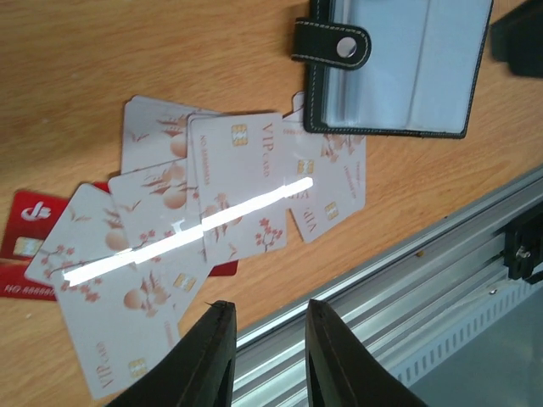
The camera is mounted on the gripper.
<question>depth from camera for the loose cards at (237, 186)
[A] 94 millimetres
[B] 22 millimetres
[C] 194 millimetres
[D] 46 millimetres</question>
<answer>[C]</answer>
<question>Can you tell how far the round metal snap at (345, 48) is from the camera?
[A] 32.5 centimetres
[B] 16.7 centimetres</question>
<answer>[B]</answer>
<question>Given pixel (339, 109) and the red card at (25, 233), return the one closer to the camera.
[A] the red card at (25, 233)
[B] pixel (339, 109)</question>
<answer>[A]</answer>
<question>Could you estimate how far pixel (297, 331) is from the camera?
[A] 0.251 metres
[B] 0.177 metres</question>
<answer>[A]</answer>
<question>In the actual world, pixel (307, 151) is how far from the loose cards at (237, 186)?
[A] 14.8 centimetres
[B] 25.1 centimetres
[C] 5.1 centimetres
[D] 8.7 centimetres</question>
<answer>[C]</answer>
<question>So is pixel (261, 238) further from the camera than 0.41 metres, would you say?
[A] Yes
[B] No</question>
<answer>[B]</answer>
